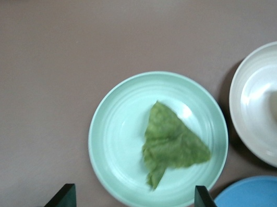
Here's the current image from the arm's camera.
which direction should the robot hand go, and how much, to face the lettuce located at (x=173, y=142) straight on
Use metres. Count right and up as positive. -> (0.046, 0.016)
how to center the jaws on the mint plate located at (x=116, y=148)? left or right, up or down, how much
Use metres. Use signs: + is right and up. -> (-0.037, 0.007)
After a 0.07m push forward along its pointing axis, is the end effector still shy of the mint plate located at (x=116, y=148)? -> yes
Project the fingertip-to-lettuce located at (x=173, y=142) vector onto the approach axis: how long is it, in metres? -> 0.129
